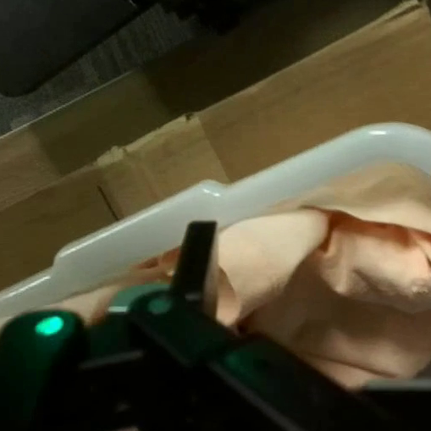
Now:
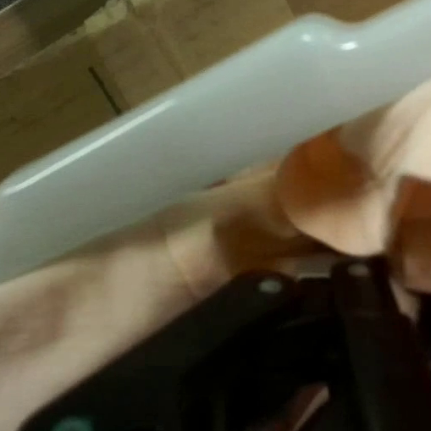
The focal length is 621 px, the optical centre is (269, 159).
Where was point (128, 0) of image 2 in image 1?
[124, 148]
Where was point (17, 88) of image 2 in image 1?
[51, 196]
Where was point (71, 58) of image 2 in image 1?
[87, 180]
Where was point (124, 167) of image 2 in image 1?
[121, 243]
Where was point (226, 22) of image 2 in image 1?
[181, 164]
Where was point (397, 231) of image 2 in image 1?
moved
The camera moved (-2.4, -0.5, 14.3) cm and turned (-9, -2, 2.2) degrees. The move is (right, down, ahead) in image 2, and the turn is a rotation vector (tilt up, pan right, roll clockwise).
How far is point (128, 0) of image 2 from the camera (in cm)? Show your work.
Same point in image 1: (124, 148)
Lens distortion: small
Without the rotation = (124, 148) rotated by (9, 2, -2.2) degrees = (143, 55)
Parallax in y = 55 - 0 = 55 px
Pixels from centre = 55 - 159 = -104 px
Depth = (focal length · move down - pixels from centre · move ahead) / parallax = (621 · (-0.5) - (-104) · 14.3) / 55 = (-310.5 - (-1487.2)) / 55 = 1176.7 / 55 = 21.4 cm
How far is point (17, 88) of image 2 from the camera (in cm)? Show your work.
Same point in image 1: (51, 196)
Lens distortion: small
Without the rotation = (51, 196) rotated by (9, 2, -2.2) degrees = (74, 106)
Parallax in x = 74 - 17 = 57 px
Pixels from centre = 74 - 269 = -195 px
Depth = (focal length · move right - pixels from centre · move ahead) / parallax = (621 · (-2.4) - (-195) · 14.3) / 57 = (-1490.4 - (-2788.5)) / 57 = 1298.1 / 57 = 22.8 cm
